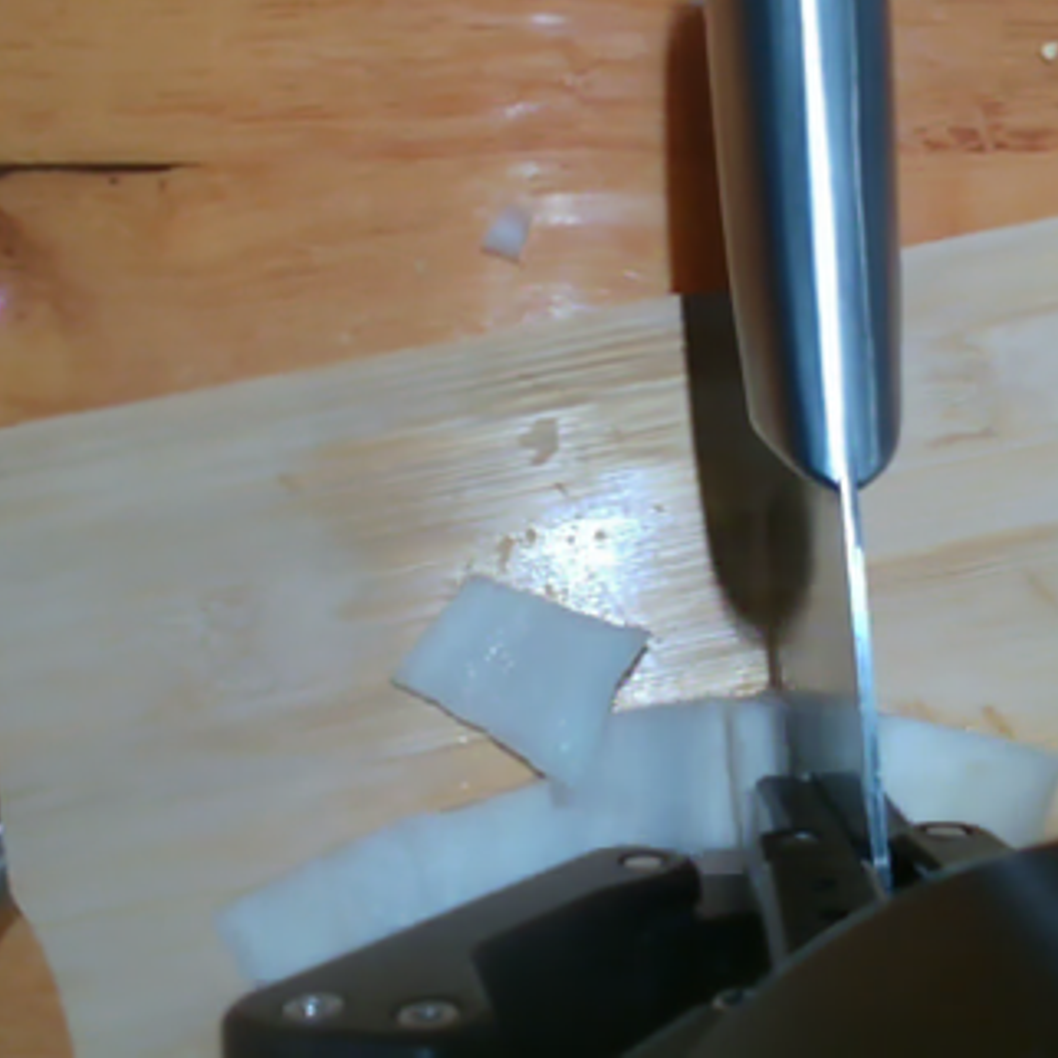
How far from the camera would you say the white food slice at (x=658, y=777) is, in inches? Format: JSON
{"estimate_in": 9.9}
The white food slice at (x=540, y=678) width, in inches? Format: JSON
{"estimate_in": 1.3}
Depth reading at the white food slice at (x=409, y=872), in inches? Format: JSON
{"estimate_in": 9.8}
